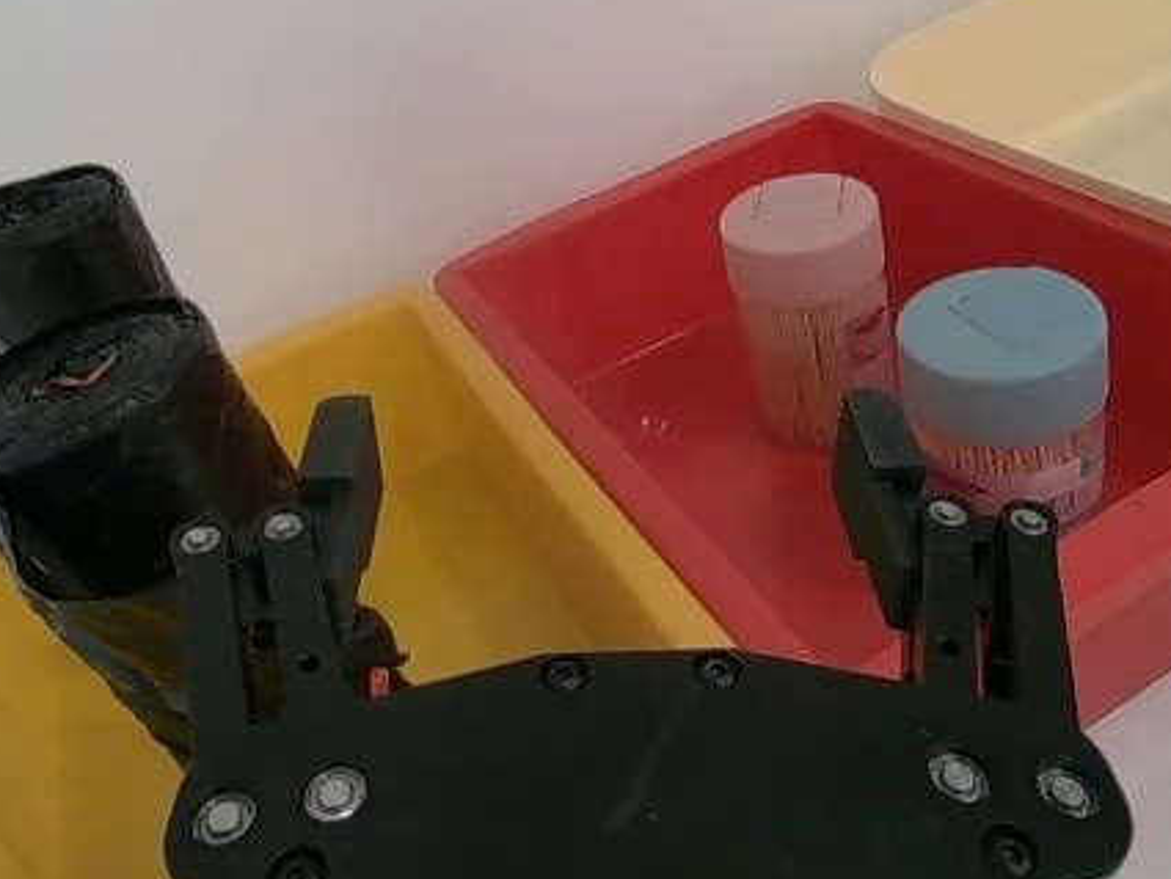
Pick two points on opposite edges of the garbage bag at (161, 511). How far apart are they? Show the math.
True span ≈ 5.0 cm
Endpoints: (25, 596), (276, 441)
Apparent span = √((276 - 25)² + (596 - 441)²) = 295 px
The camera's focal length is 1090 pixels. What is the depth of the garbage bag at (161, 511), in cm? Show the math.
Distance = focal length · true span / apparent span = 1090 · 5.0 / 295 = 18.5 cm
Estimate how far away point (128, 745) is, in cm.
33.4
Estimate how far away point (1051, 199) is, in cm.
33.8
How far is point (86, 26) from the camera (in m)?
0.39
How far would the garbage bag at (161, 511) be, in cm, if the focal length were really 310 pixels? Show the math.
Distance = focal length · true span / apparent span = 310 · 5.0 / 295 = 5.3 cm
